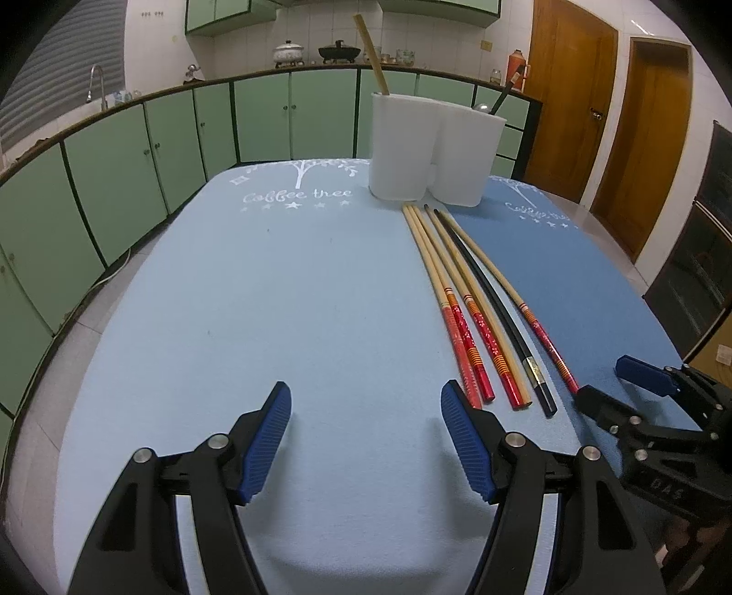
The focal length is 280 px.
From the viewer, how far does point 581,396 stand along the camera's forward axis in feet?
0.42

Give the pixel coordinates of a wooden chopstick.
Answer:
[372, 51]

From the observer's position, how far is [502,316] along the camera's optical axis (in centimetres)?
18.5

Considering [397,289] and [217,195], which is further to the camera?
[217,195]

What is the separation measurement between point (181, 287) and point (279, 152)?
6.581 feet

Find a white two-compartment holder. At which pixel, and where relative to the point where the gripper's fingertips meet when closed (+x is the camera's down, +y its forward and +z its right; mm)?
(412,147), offset (-207, 126, 49)

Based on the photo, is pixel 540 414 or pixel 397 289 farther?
pixel 397 289

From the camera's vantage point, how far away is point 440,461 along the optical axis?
0.12 m

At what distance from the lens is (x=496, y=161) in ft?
5.11

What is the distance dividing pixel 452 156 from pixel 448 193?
48 millimetres

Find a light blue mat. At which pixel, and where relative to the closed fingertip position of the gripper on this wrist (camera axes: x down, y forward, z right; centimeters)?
[275, 298], offset (-4.4, 5.6, -6.3)

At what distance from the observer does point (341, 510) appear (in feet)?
0.33

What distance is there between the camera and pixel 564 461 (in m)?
0.07

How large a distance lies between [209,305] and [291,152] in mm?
2000

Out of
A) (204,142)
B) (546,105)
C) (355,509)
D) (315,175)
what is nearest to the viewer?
(355,509)

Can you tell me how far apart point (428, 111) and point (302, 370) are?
263mm

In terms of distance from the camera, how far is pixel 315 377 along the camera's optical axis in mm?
148

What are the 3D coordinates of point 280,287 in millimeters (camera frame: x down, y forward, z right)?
(-17, 194, -61)

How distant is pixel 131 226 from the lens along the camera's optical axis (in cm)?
98.4

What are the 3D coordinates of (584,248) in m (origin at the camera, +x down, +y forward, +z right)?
(-0.085, 0.287, 0.294)
